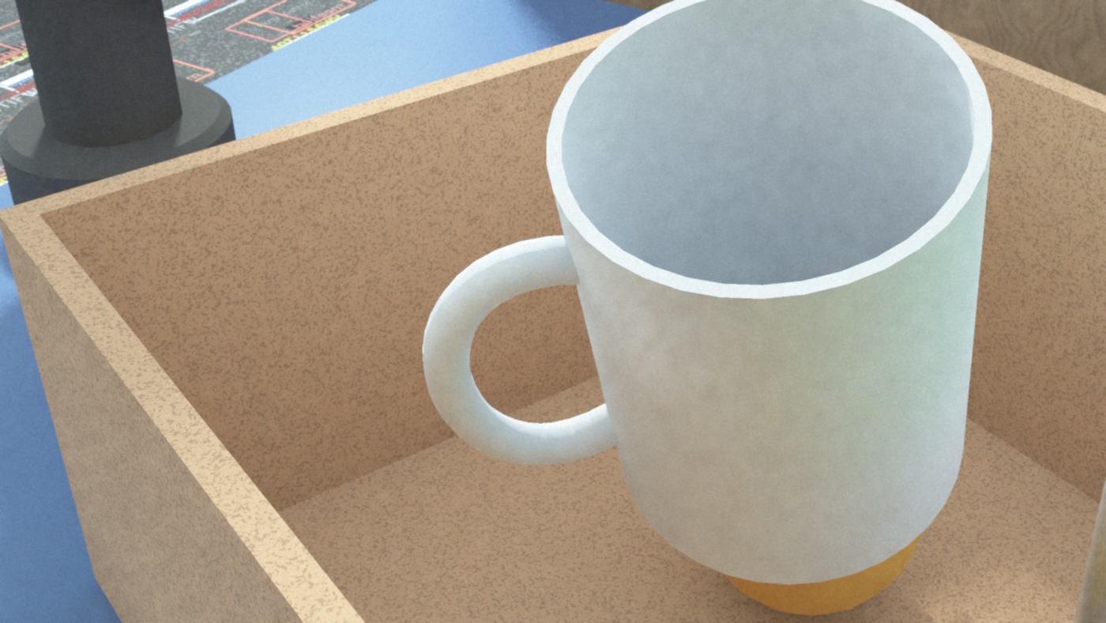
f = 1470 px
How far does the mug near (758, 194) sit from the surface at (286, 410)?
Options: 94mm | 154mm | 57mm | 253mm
154mm
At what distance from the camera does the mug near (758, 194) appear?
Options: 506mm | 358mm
358mm
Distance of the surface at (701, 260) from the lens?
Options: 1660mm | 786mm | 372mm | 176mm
372mm
